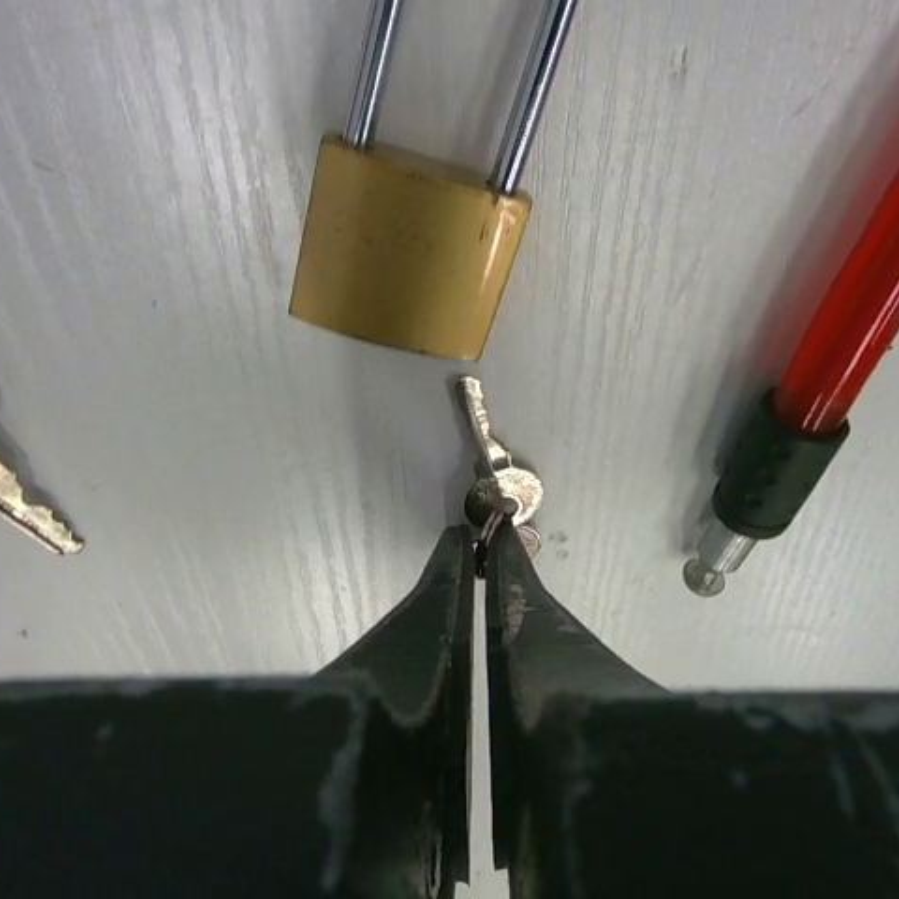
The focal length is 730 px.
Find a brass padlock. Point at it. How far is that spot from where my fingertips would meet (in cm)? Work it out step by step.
Where the fingertips would meet: at (481, 542), depth ≈ 14.9 cm
Brass padlock: at (412, 235), depth ≈ 10.0 cm
Forward = object depth − fingertip depth = 10.0 − 14.9 = -4.9 cm
Right of the fingertips ≈ -0.9 cm
Down from the fingertips ≈ -4.8 cm
Distance = √(forward² + right² + down²) = √((-4.9)² + (-0.9)² + (-4.8)²) = 6.9 cm
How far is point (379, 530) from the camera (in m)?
0.149
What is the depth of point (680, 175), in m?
0.111
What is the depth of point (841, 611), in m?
0.179
